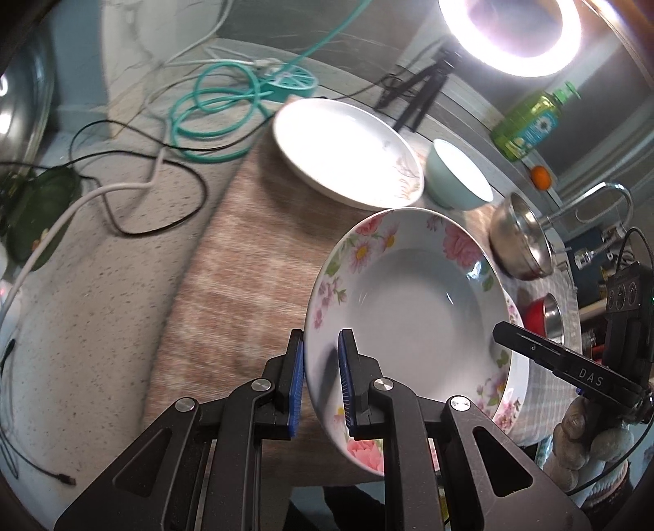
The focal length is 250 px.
- depth at point column 302, row 303: 8 inches.
- point column 283, row 130 or point column 428, row 74 in front: Point column 283, row 130.
- point column 383, row 151 distance from lens: 12 inches.
- 3D distance between point column 302, row 303 and point column 428, row 74: 16 inches.
- point column 196, row 273 z-depth: 7 inches.
